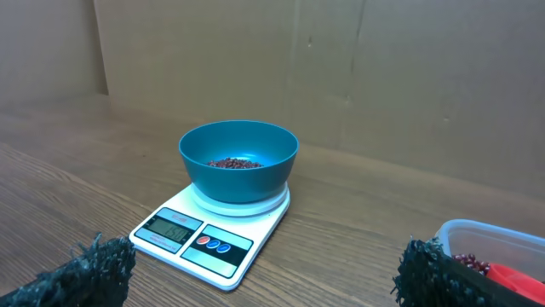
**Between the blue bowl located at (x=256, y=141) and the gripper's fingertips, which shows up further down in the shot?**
the gripper's fingertips

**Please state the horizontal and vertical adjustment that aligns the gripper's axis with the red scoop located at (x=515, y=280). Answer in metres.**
0.233 right / 0.149 down

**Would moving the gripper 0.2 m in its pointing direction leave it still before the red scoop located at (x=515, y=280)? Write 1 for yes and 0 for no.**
0

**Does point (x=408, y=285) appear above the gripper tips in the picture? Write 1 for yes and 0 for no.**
0

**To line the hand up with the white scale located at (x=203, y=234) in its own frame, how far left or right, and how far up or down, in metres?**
0.084 left / 0.160 down

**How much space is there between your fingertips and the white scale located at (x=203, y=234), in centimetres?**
26.5

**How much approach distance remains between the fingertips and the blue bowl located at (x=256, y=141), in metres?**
0.361

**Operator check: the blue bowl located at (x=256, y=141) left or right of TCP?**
left

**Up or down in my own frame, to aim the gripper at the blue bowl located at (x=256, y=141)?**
down

